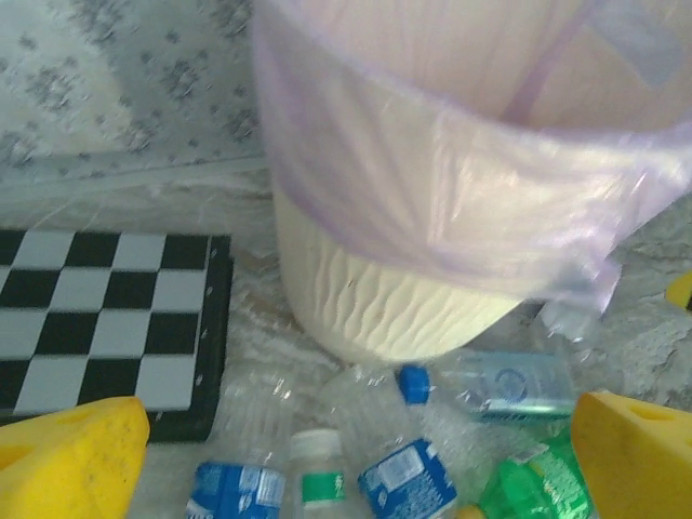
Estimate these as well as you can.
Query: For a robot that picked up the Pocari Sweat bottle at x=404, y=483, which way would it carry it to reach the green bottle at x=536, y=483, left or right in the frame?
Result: Right.
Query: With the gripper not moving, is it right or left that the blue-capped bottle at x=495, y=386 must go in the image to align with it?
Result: Left.
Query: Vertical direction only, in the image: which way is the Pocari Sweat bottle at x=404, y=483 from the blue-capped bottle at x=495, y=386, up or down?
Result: Down.
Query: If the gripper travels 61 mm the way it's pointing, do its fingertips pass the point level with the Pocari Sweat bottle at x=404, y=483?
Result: No.
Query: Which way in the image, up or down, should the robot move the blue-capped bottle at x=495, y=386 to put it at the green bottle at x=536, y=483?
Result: Down.
